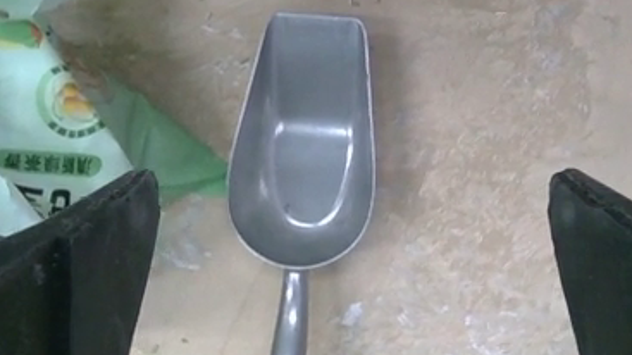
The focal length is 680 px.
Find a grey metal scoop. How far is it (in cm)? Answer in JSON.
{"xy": [303, 145], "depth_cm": 39.7}
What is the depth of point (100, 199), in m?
0.12
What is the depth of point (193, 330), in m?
0.41
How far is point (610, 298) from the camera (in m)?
0.11
